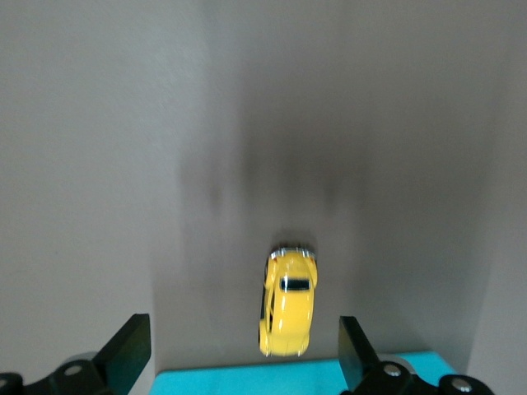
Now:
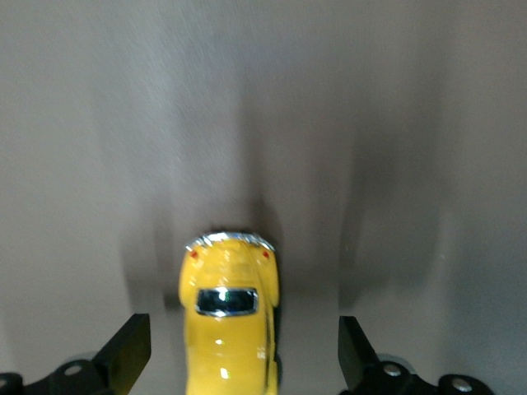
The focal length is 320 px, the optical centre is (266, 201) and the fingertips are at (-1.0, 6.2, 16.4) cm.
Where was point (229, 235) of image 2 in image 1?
[292, 249]
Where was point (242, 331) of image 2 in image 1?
[301, 301]
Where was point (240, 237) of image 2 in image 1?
[297, 250]
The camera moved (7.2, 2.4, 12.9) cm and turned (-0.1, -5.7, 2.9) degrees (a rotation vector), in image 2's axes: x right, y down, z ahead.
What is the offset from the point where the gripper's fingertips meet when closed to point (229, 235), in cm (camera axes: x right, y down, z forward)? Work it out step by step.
Match in image 1: (292, 249)
Lens distortion: small
Without the rotation = (292, 249) rotated by (0.1, 5.7, -2.9) degrees = (327, 247)
Parallax in x = 327 - 229 = 98 px
Pixels from centre = 327 - 266 = 61 px
Depth = (focal length · move right - pixels from centre · move ahead) / parallax = (320 · 7.2 - 61 · 12.9) / 98 = (2304 - 786.9) / 98 = 1517.1 / 98 = 15.5 cm
Right of the camera = (x - centre x) · depth / focal length = (229 - 266) · 15.5 / 320 = -1.8 cm
Down from the camera = (y - centre y) · depth / focal length = (235 - 201) · 15.5 / 320 = 1.6 cm
From the fingertips = (right, down, depth) - fingertips = (-1.8, 1.6, 15.5) - (-1.0, 6.2, 16.4) = (-0.8, -4.6, -0.9) cm
Would the fingertips close on that exact spot? no
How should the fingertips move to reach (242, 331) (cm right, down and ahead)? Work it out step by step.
Match in image 1: (301, 301)
Lens distortion: small
Without the rotation = (301, 301) rotated by (0.1, 5.7, -2.9) degrees = (339, 299)
Parallax in x = 339 - 242 = 97 px
Pixels from centre = 339 - 266 = 73 px
Depth = (focal length · move right - pixels from centre · move ahead) / parallax = (320 · 7.2 - 73 · 12.9) / 97 = (2304 - 941.7) / 97 = 1362.3 / 97 = 14.0 cm
Right of the camera = (x - centre x) · depth / focal length = (242 - 266) · 14.0 / 320 = -1.1 cm
Down from the camera = (y - centre y) · depth / focal length = (331 - 201) · 14.0 / 320 = 5.7 cm
From the fingertips = (right, down, depth) - fingertips = (-1.1, 5.7, 14.0) - (-1.0, 6.2, 16.4) = (-0.1, -0.5, -2.4) cm
Would the fingertips close on that exact spot? yes
